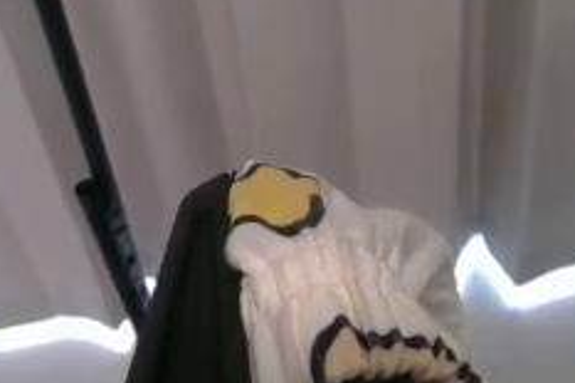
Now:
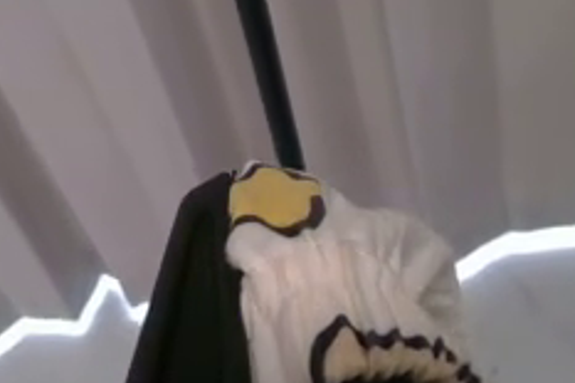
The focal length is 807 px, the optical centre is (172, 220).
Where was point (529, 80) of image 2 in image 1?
[380, 130]
